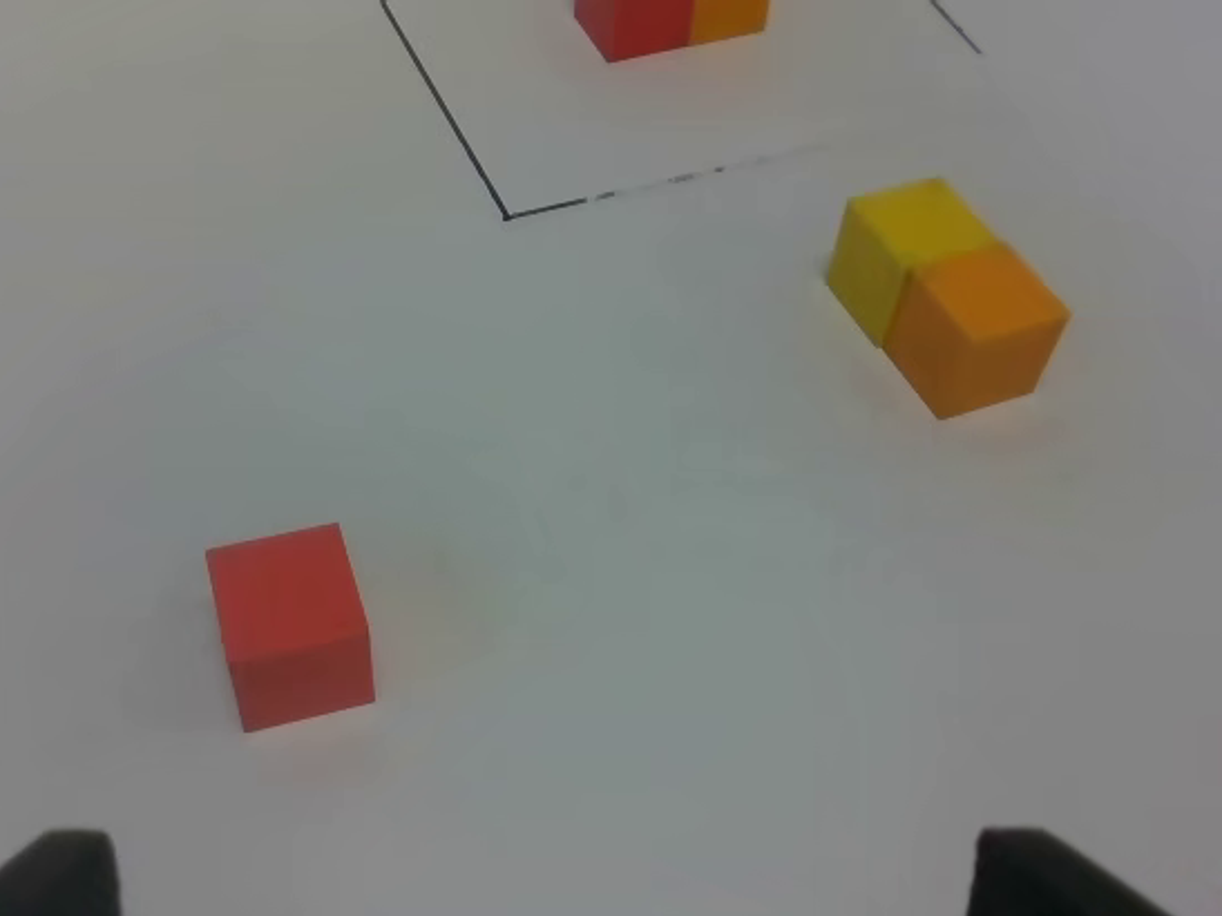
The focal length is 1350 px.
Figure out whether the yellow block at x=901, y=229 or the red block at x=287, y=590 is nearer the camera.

the red block

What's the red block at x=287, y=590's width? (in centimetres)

3.9 centimetres

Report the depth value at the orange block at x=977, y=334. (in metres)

0.454 metres

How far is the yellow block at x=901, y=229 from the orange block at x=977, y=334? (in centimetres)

5.4 centimetres

